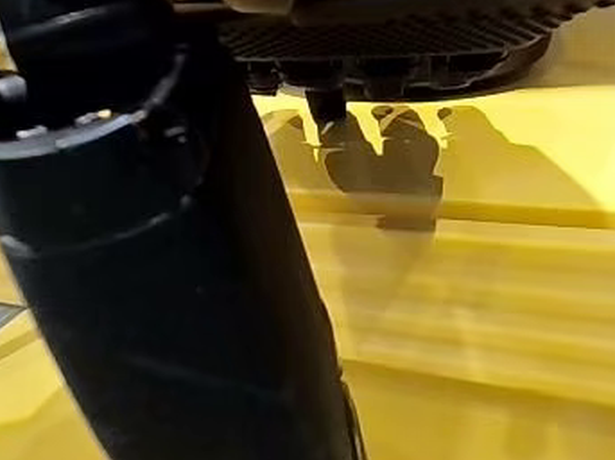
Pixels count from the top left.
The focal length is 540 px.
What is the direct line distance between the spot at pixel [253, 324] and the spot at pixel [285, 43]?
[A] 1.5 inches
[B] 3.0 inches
A
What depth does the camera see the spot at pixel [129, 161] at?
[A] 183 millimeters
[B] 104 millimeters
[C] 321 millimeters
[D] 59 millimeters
D
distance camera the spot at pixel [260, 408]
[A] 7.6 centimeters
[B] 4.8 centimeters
A
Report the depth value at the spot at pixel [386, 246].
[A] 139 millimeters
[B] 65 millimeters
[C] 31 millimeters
A
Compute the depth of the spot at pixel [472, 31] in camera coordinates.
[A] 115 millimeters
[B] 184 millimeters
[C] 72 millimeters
C
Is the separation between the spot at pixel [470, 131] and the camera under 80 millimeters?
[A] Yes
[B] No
B
